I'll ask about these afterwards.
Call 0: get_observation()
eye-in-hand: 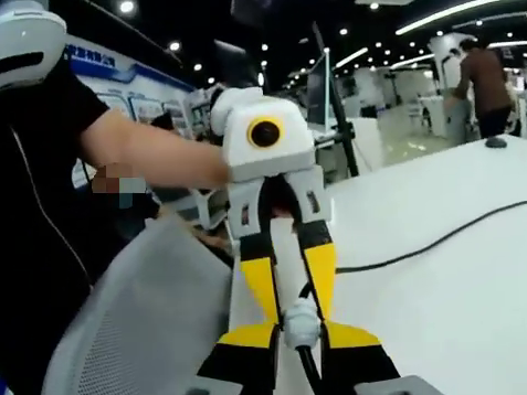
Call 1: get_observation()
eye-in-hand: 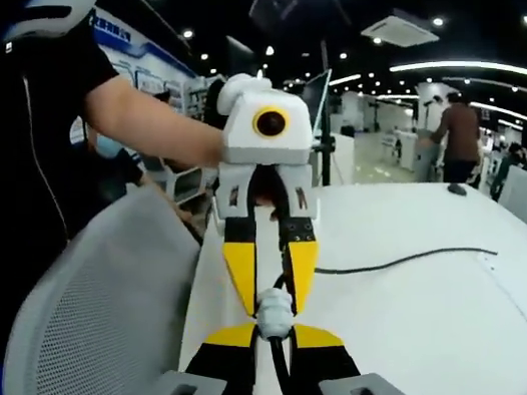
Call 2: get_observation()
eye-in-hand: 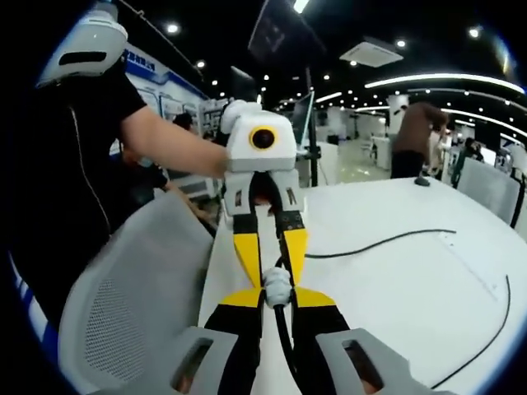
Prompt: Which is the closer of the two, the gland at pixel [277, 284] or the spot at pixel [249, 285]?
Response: It looks like the gland at pixel [277, 284] is nearer.

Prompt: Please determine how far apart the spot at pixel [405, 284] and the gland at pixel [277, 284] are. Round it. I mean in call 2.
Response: Roughly 0.28 metres in a straight line.

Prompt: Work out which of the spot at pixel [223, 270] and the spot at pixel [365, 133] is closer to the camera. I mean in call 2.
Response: The spot at pixel [223, 270] is nearer the lens.

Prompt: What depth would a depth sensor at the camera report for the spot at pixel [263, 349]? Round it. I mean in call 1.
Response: Roughly 0.20 metres from the viewpoint.

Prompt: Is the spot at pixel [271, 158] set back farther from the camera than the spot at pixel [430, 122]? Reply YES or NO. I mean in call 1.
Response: NO

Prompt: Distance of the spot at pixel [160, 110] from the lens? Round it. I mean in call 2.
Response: Approximately 2.10 metres.

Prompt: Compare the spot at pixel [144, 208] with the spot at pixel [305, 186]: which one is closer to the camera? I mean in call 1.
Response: The spot at pixel [305, 186] is in front.

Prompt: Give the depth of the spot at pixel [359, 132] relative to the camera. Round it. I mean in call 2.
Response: The depth is 4.71 metres.

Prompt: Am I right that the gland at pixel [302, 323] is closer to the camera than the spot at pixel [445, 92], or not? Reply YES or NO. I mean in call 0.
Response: YES

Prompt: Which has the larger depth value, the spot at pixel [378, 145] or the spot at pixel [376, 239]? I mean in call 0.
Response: The spot at pixel [378, 145], by depth.

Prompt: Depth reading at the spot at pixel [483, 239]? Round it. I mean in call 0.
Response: The spot at pixel [483, 239] sits about 0.24 metres away.

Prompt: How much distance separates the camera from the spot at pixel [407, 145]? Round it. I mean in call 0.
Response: 3.35 metres or so.

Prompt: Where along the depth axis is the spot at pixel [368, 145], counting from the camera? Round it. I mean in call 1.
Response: Close to 4.67 metres.

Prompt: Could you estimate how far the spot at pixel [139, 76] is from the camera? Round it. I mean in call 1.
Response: Somewhere near 2.22 metres.

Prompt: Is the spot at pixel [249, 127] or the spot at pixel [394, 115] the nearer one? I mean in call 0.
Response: The spot at pixel [249, 127] is closer to the camera.

